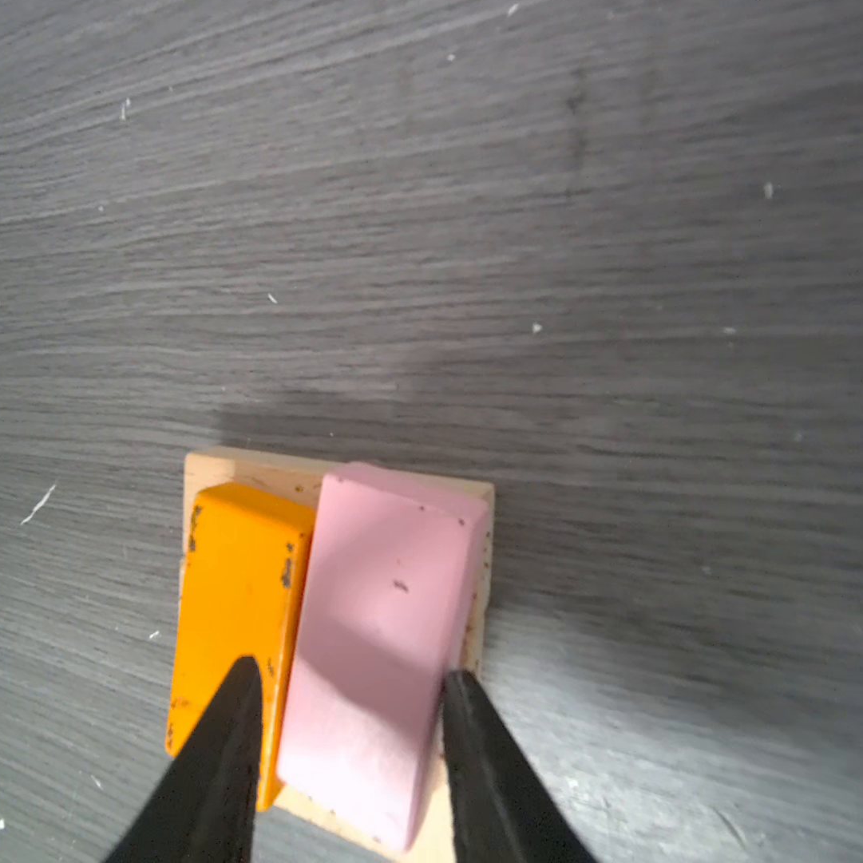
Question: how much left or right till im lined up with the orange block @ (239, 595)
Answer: It's 2.3 cm left.

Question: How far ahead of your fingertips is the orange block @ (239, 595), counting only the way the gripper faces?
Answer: 2.0 cm.

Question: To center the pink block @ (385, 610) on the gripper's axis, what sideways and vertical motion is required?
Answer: You'd go 0.6 cm right and 1.1 cm up.

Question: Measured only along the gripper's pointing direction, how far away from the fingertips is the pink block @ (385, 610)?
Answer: The pink block @ (385, 610) is 0.7 cm ahead.

